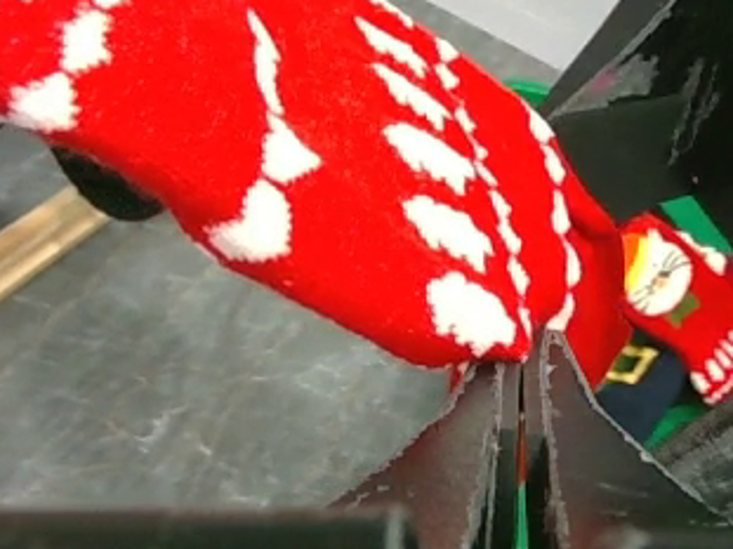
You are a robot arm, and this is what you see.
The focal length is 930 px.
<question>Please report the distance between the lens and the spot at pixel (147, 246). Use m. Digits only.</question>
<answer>0.622</answer>
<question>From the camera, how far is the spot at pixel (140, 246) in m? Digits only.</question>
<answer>0.621</answer>
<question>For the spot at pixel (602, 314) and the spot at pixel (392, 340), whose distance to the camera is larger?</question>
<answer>spot at pixel (602, 314)</answer>
